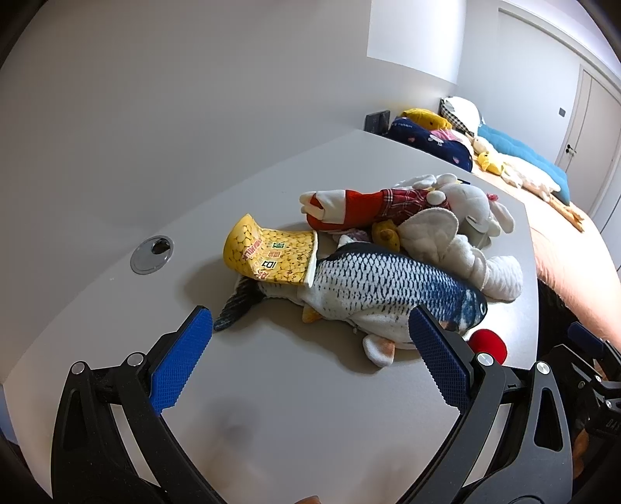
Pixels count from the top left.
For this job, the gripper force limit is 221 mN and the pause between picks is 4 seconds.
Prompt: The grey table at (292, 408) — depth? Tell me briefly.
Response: The grey table at (292, 408) has a depth from the camera of 16.0 cm.

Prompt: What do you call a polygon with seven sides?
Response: A heptagon

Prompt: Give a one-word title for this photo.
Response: Plushies

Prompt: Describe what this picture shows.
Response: A robot gripper's two blue-padded fingers reach toward a pile of soft toys, including a scaly fish, and a yellow printed item on a pale tabletop, with more soft things on a bed behind.

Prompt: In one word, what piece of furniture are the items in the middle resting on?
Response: Table

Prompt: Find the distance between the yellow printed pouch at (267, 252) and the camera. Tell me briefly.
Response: The yellow printed pouch at (267, 252) appears at a camera distance of 22.0 cm.

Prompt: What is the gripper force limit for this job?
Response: The gripper force limit is 221 mN.

